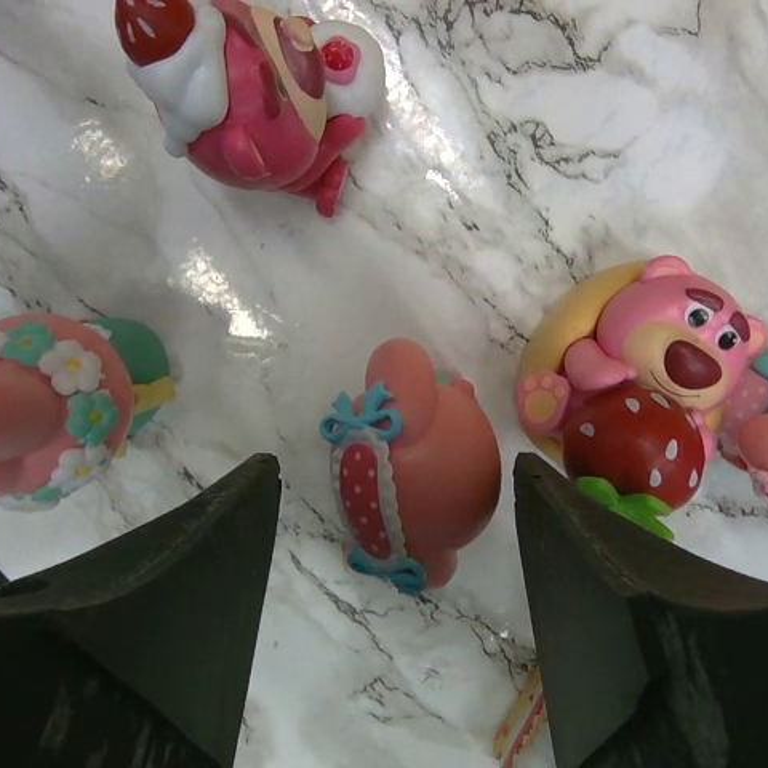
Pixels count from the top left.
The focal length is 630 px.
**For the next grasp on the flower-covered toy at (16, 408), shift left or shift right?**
Left

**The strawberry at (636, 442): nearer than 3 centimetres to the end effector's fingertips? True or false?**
False

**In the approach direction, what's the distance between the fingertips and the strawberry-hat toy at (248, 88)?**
3.3 centimetres

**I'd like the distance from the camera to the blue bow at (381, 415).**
12.6 centimetres

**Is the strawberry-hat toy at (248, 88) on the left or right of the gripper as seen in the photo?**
Left

